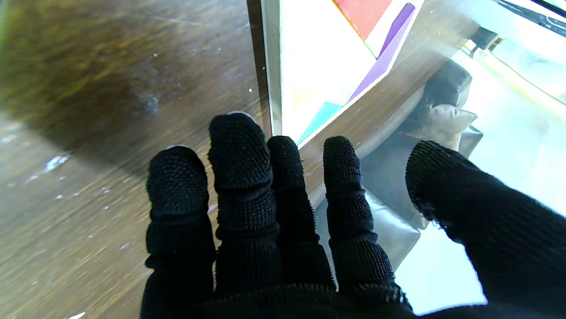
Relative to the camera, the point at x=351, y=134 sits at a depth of 395 mm.
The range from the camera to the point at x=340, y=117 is 282 mm.
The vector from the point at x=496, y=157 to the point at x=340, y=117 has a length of 607 mm.
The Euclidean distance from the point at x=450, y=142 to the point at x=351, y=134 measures 402 mm.
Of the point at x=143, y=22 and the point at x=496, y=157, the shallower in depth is the point at x=143, y=22.
